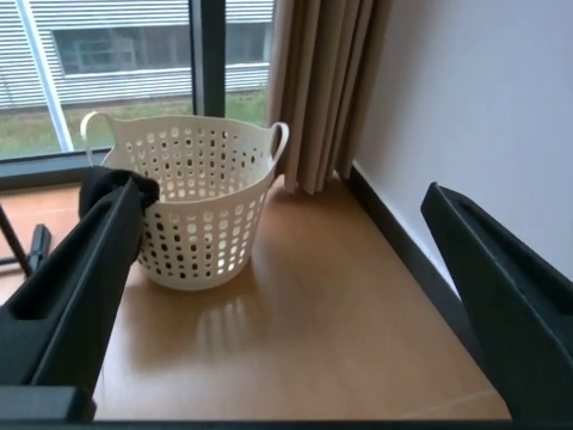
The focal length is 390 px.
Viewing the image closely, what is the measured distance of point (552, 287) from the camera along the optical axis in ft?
0.444

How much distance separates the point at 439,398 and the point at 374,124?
2.397ft

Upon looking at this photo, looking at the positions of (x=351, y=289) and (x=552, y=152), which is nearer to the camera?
(x=552, y=152)

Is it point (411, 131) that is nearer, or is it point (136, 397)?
point (136, 397)

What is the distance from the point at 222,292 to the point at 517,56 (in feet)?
2.523

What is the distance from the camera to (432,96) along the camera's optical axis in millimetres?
922

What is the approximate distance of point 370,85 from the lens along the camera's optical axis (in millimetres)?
1116

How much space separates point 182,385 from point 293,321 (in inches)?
11.25

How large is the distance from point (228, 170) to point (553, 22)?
0.716 m

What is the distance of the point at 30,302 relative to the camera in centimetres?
11.8

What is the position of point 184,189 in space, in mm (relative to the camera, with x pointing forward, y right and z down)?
(1075, -287, -73)

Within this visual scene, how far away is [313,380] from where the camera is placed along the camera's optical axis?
2.678 ft

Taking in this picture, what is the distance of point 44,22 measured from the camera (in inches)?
37.75

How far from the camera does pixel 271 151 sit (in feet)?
2.983

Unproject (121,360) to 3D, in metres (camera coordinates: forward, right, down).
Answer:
(0.784, -0.346, 0.304)

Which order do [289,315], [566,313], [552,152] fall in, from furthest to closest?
[289,315] > [552,152] > [566,313]

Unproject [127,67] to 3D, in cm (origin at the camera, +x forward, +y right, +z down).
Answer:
(110.9, -47.1, -43.7)

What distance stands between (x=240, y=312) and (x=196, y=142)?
0.448 meters

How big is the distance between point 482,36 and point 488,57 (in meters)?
0.044

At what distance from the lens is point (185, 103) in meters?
1.256

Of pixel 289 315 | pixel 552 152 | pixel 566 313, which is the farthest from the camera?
pixel 289 315

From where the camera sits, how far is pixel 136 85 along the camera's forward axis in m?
1.154

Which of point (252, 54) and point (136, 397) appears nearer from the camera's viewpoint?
point (136, 397)
